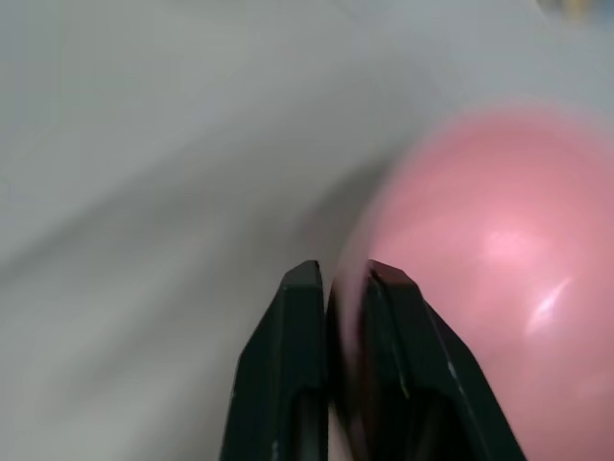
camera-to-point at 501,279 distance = 13.9 cm
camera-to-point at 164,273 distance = 12.6 cm
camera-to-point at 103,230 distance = 12.6 cm
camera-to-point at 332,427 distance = 6.8 cm
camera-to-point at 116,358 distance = 11.2 cm
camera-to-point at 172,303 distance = 12.3 cm
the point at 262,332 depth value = 6.7 cm
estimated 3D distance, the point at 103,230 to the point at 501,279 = 14.2 cm
